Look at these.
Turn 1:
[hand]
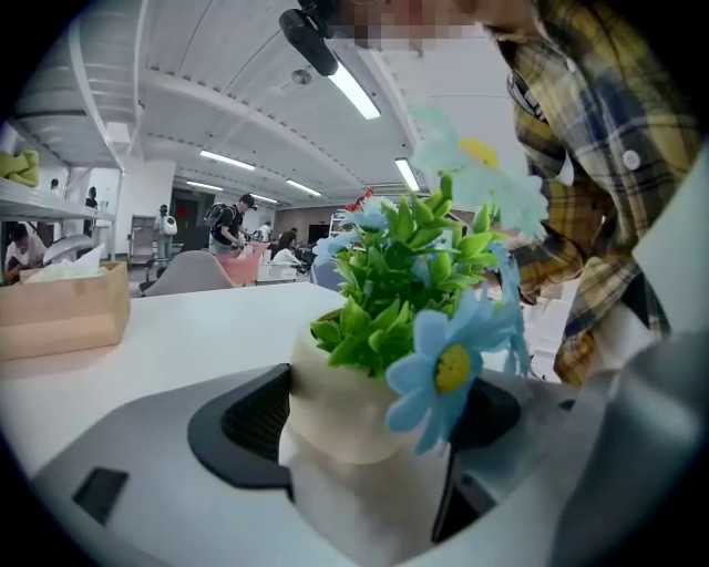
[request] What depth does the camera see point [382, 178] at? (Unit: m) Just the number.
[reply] 3.88
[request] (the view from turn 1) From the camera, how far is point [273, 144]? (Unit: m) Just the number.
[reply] 2.64
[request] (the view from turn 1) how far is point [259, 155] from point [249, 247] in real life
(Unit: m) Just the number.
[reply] 2.74
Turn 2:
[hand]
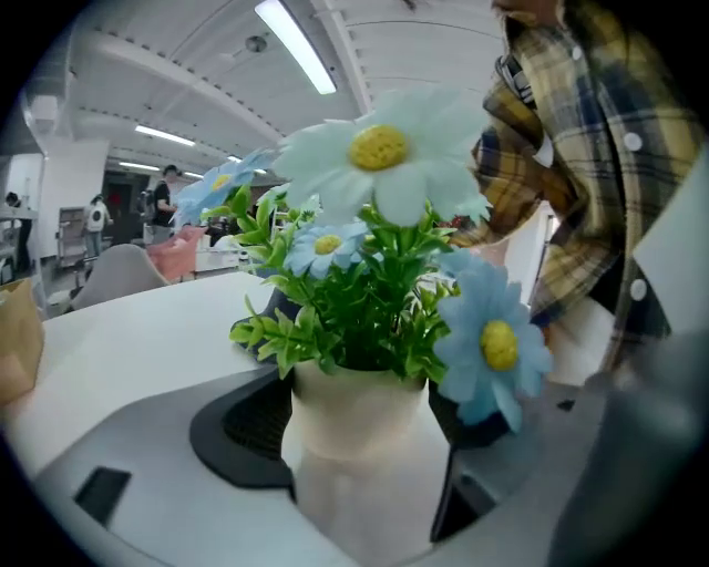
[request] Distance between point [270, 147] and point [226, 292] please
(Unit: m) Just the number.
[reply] 4.60
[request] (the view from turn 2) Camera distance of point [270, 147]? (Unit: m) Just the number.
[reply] 3.04
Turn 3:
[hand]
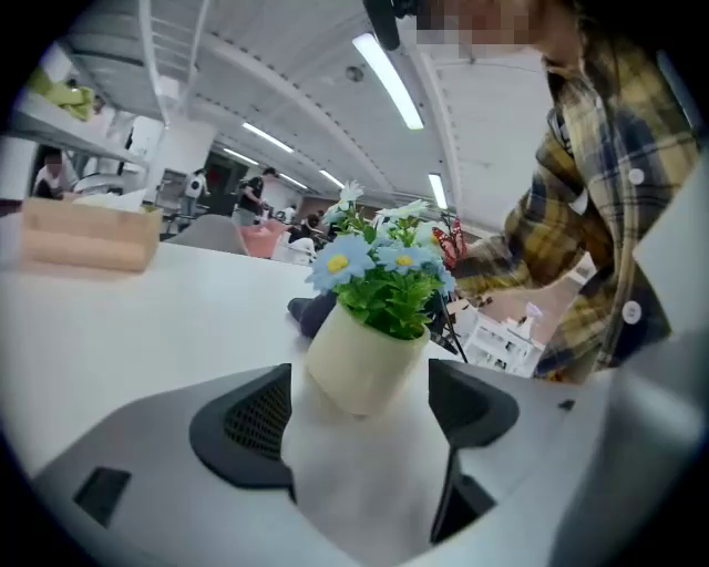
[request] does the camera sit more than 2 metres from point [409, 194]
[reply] yes
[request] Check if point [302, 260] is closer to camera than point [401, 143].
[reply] no
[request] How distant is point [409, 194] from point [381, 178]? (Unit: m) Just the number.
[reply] 0.87
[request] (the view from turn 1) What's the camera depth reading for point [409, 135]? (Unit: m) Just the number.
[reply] 1.86
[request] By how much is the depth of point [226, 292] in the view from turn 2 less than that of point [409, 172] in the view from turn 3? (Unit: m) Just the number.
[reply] 2.87
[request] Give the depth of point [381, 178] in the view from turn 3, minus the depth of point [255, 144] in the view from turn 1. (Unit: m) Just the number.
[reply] 1.29
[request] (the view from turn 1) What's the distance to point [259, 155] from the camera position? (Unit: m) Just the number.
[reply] 3.06
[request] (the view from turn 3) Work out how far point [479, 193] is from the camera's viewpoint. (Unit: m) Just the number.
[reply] 2.64
